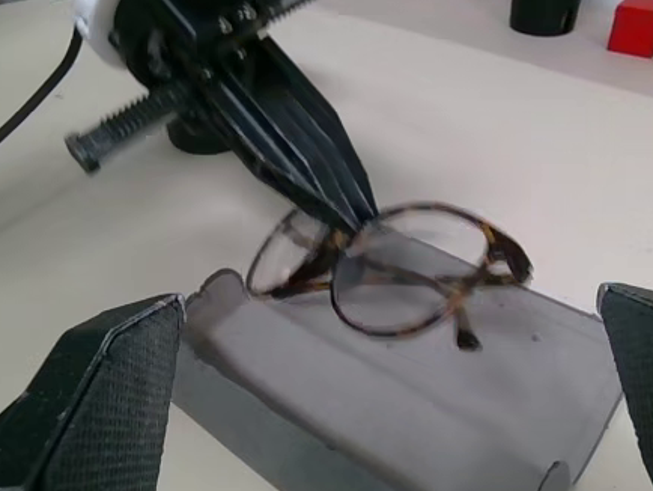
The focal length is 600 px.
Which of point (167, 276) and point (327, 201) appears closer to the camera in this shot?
point (327, 201)

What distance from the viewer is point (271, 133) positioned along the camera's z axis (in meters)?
0.185

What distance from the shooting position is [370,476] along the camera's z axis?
0.188 m

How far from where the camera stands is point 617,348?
9.5 centimetres

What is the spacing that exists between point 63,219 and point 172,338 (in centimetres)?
26.2

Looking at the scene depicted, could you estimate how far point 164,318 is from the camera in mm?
92

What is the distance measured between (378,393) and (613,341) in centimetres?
13.9

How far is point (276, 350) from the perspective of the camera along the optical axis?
0.800ft

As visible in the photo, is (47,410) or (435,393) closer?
(47,410)

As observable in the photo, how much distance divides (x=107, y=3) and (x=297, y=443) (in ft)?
0.521

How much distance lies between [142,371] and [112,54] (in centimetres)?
16.3

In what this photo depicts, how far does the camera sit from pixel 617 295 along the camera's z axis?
0.096 metres

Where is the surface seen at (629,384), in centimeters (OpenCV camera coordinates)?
(4.7, 2.2, 9.0)

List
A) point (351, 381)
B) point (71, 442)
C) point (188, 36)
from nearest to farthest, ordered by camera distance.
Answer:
point (71, 442)
point (188, 36)
point (351, 381)

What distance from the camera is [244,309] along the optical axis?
10.38 inches

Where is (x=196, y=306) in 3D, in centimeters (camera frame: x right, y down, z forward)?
(-5.7, 2.7, 26.0)

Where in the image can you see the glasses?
(384, 273)

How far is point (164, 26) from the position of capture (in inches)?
7.14
